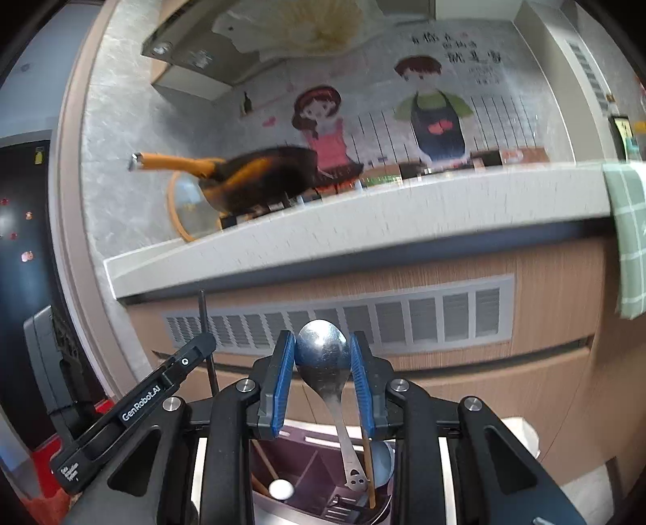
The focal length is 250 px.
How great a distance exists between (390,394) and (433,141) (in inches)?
31.81

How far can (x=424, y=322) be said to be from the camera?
0.256 metres

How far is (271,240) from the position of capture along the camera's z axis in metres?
0.267

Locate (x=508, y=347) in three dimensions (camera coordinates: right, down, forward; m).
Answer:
(0.221, 0.087, 0.224)

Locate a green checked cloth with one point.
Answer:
[630, 234]

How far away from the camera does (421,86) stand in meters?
0.597

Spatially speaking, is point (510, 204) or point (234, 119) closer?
point (510, 204)

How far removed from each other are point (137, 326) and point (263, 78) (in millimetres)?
1001

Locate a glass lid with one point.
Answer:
[189,206]

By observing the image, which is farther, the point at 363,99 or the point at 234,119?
the point at 234,119

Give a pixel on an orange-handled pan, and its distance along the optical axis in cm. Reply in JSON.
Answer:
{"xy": [258, 177], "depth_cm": 47.8}

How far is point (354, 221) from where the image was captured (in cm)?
23.0

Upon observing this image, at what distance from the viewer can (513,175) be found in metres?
0.161

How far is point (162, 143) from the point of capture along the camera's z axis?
635 mm

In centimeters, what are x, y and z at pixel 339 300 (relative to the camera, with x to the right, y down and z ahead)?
(2.0, 3.1, 28.6)

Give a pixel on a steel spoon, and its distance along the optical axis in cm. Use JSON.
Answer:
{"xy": [323, 351], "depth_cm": 12.1}

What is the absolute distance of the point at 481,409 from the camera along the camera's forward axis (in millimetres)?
60

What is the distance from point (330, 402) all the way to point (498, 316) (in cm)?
21.7

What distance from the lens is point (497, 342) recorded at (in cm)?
22.8

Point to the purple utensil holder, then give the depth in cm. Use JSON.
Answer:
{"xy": [306, 473], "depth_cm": 18.8}

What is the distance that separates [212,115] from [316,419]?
116.7 centimetres

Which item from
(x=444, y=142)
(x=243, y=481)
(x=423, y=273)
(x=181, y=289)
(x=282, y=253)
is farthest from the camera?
(x=444, y=142)
